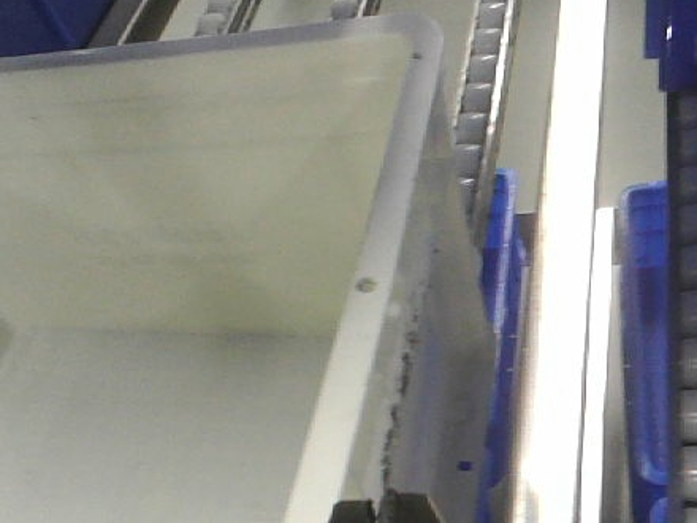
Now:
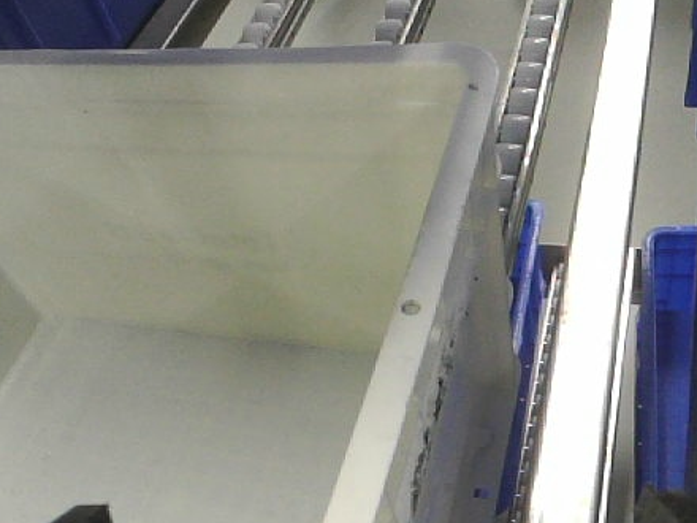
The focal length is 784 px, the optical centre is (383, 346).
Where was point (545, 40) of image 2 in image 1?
[502, 4]
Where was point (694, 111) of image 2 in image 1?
[654, 63]
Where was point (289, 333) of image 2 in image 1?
[263, 324]
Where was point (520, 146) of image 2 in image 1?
[483, 115]
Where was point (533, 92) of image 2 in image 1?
[492, 59]
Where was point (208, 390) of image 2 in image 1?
[187, 388]
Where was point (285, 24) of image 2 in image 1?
[240, 13]
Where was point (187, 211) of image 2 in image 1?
[146, 209]
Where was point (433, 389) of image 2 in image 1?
[397, 365]
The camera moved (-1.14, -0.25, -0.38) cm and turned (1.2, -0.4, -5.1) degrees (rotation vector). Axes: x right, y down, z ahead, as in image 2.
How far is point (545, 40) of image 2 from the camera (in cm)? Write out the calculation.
Match in image 1: (502, 4)
Lens distortion: small
Without the rotation = (502, 4) rotated by (-1.2, 0.4, 5.1) degrees = (536, 35)
Disparity in x = 536 - 545 = -9 px, too small to triangulate
Depth by eye ~ 71.4 cm
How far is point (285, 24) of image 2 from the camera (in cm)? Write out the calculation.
Match in image 1: (240, 13)
Lens distortion: small
Without the rotation = (240, 13) rotated by (-1.2, 0.4, 5.1) degrees = (276, 22)
Disparity in x = 276 - 285 = -9 px, too small to triangulate
Depth by eye ~ 82.0 cm
